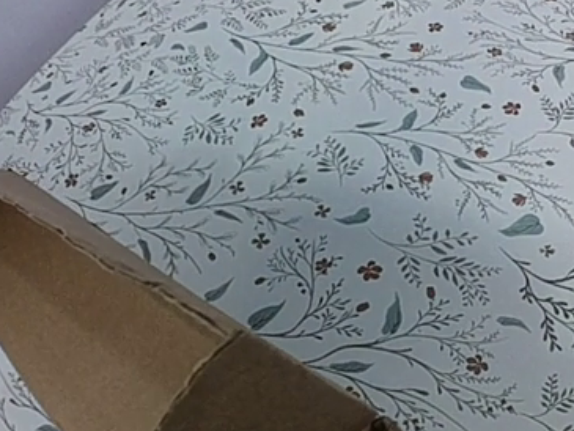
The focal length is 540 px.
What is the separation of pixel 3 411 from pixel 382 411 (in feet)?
1.035

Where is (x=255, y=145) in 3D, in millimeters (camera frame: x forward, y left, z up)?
(491, 29, 64)

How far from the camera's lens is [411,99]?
0.476 m

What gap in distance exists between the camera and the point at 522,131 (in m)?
0.424

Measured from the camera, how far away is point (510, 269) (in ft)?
1.177

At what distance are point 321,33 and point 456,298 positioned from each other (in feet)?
1.115

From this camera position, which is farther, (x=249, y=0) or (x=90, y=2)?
(x=90, y=2)

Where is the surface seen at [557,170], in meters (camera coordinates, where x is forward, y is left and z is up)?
(0.394, -0.217, 0.036)

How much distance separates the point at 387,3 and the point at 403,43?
3.14 inches

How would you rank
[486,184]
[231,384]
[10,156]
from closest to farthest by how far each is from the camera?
[231,384] → [486,184] → [10,156]

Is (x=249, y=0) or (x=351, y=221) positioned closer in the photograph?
(x=351, y=221)

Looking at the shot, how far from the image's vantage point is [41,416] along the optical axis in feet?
1.269

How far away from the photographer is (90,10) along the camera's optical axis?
0.787 metres

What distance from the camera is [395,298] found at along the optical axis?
372 mm

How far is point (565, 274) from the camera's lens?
0.344 meters

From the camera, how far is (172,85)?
1.899 ft

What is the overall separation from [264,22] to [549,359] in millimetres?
477

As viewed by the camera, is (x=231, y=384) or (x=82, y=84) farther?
(x=82, y=84)

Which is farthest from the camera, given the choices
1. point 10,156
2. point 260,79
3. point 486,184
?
point 10,156

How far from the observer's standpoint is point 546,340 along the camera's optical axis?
0.323 meters

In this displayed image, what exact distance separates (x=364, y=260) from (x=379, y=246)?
0.016m

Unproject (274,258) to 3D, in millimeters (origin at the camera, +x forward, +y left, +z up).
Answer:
(416, 10, -33)

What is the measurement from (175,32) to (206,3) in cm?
6.1
